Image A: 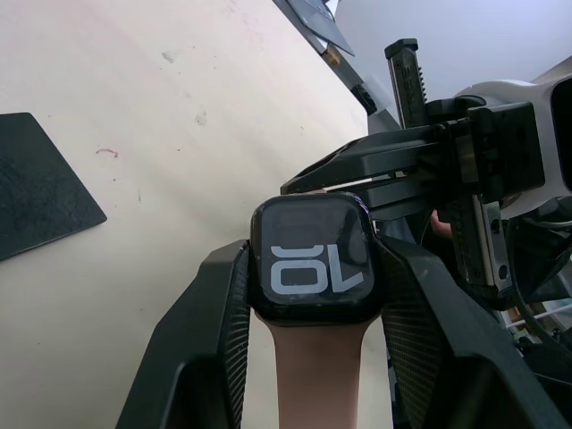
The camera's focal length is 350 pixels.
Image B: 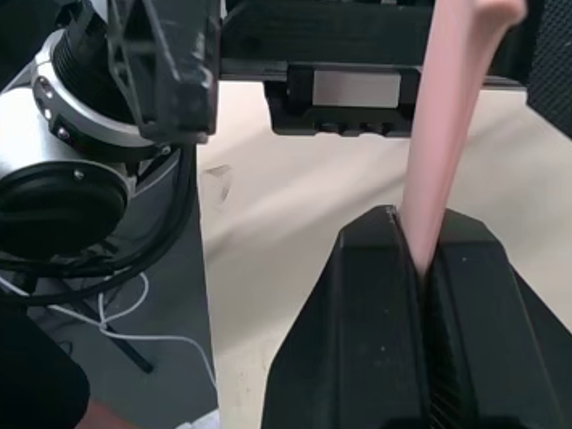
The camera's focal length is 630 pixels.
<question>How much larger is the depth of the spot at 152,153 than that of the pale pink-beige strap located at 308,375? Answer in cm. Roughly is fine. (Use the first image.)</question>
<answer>By about 10 centimeters.</answer>
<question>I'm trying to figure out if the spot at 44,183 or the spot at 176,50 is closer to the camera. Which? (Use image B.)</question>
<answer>Pretty sure it's the spot at 176,50.</answer>
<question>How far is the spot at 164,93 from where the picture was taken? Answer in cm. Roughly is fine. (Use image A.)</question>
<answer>22 centimeters or so.</answer>
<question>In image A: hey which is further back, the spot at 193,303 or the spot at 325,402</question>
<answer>Probably the spot at 325,402.</answer>
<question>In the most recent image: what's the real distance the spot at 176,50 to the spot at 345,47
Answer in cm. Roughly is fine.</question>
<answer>That's roughly 5 centimeters.</answer>
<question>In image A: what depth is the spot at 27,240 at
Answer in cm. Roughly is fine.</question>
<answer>12 centimeters.</answer>
